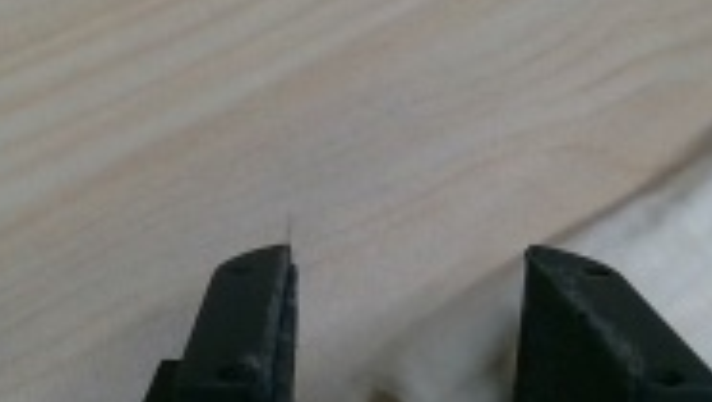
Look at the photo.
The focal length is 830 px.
Camera distance of the spot at pixel column 411, row 63 (cm)?

Approximately 14 centimeters.

Camera distance of the spot at pixel column 239, row 392 (cm)?

Approximately 7 centimeters.

Camera distance of the spot at pixel column 568, row 109 (cm)?

Approximately 14 centimeters.

Camera distance of the spot at pixel column 380, row 155 (cm)?

Approximately 13 centimeters.

Camera distance of the spot at pixel column 155, row 346 (cm)?

Approximately 12 centimeters.

